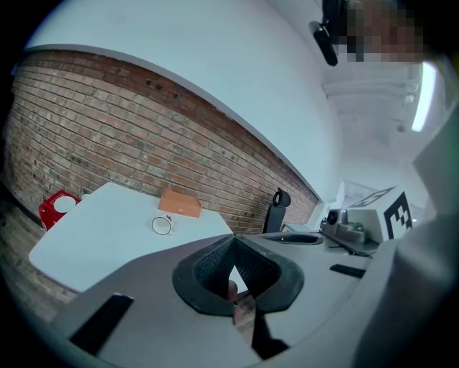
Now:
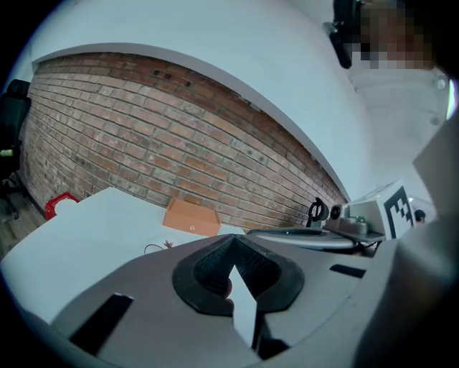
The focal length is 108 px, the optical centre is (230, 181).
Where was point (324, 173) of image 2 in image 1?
[288, 169]
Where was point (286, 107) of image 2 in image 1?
[252, 119]
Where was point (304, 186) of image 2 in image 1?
[269, 179]
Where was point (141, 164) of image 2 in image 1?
[137, 162]
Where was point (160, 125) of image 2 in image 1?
[152, 130]
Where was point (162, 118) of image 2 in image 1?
[154, 124]
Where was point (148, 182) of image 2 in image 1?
[143, 176]
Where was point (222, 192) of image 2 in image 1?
[202, 183]
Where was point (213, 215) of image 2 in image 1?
[196, 201]
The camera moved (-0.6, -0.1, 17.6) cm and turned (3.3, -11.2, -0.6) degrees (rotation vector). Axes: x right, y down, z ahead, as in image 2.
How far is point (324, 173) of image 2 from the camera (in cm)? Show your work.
Same point in image 1: (288, 169)
Lens distortion: too large to triangulate
Depth by eye ≈ 81.6 cm
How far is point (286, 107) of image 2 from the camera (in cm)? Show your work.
Same point in image 1: (252, 119)
Lens distortion: too large to triangulate
Depth by eye ≈ 41.9 cm
